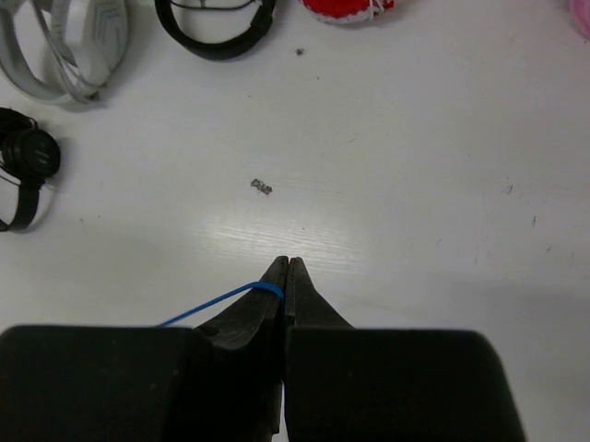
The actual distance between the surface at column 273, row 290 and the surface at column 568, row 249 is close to 33.9 centimetres.
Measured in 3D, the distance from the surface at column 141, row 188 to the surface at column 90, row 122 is 13.8 centimetres.
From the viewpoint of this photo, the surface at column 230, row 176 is 43.8 centimetres away.
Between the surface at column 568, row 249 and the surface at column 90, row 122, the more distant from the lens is the surface at column 90, row 122.
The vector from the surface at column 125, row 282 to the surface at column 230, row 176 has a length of 19.6 centimetres.
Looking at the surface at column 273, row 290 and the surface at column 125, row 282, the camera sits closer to the surface at column 273, row 290.
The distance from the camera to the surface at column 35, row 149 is 48.0 centimetres.
